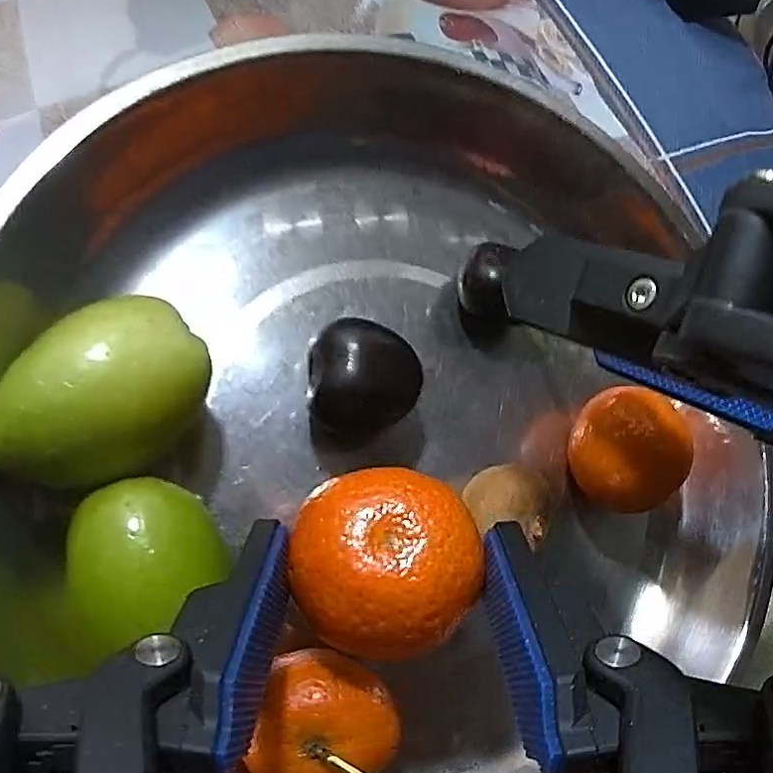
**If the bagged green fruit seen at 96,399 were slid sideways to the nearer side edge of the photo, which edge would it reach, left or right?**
left

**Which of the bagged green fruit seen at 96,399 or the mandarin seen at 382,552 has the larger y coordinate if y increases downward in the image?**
the mandarin

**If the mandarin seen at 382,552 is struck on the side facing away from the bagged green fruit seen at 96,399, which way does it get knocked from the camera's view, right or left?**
left

